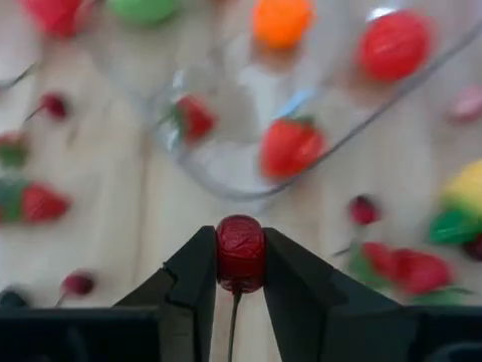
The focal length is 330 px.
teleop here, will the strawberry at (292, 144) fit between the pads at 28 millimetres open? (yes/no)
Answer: no
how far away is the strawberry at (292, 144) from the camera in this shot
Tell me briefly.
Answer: 234 millimetres or so.
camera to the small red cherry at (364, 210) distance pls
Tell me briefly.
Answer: About 246 millimetres.
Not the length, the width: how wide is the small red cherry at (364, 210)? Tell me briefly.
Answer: About 20 millimetres, judging by the image.
